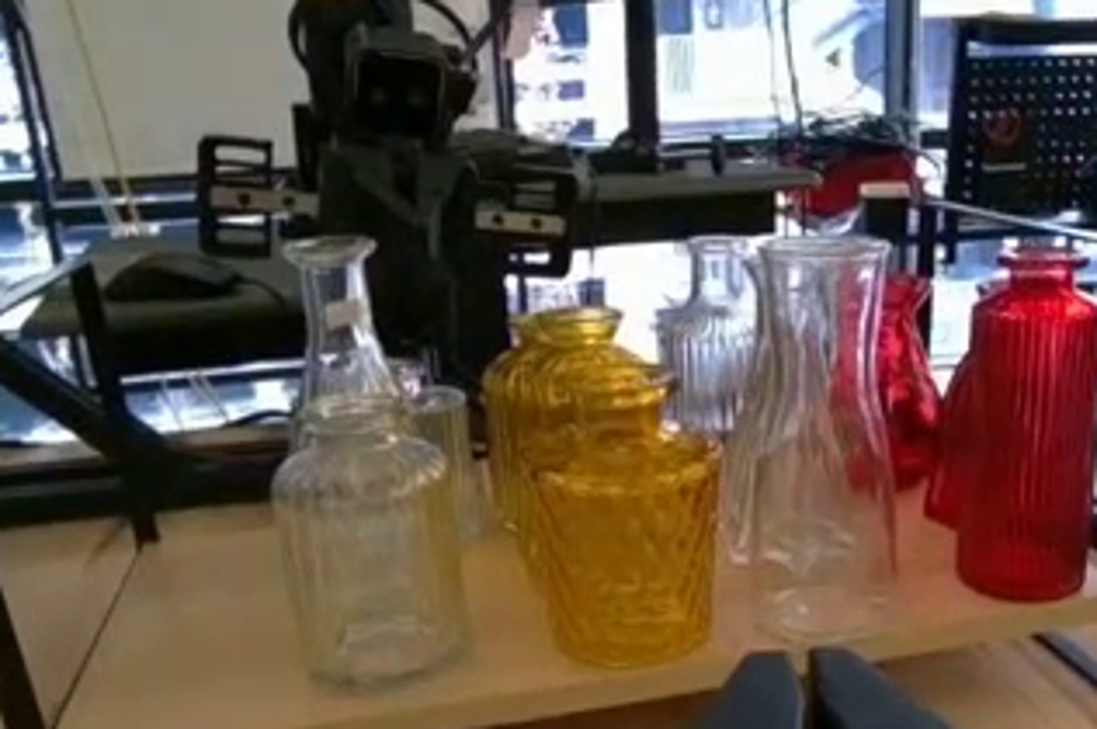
the stray amber vase at (626, 501) span across = 6.3 centimetres
the stray amber vase at (626, 501) z distance from camera = 39.3 centimetres
